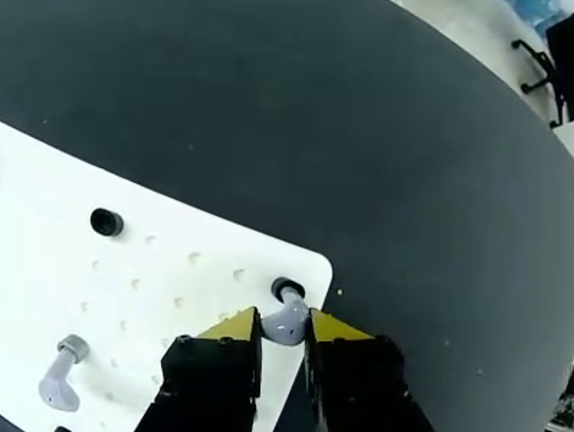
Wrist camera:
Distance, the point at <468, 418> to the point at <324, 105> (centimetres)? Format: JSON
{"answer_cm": 24.6}
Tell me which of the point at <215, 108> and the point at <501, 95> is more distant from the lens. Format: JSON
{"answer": "point at <501, 95>"}
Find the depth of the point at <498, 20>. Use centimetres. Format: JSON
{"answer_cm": 141.2}
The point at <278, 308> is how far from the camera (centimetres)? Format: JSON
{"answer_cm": 12.8}
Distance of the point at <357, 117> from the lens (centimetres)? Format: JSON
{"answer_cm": 15.4}
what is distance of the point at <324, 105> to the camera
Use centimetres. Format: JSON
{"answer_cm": 15.0}
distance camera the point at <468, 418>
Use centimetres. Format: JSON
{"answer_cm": 16.3}
